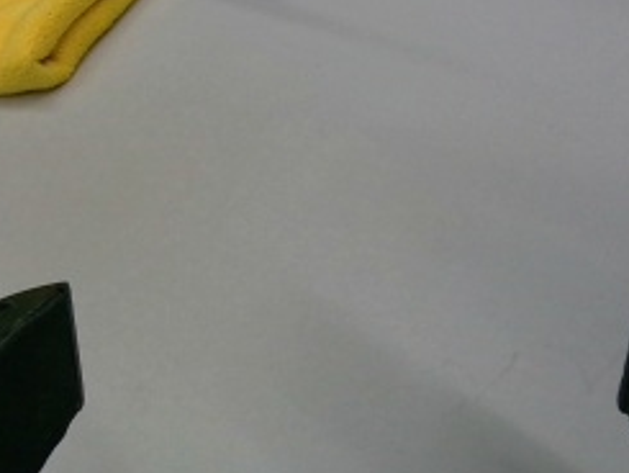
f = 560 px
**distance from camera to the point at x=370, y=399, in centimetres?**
14.8 centimetres.

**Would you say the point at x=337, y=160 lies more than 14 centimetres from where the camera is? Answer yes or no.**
Yes.

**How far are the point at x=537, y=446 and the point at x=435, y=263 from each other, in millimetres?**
60 millimetres.

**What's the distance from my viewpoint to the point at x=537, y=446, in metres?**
0.132 metres.

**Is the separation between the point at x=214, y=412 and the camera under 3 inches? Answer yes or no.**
No.

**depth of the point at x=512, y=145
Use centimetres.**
19.7 centimetres.

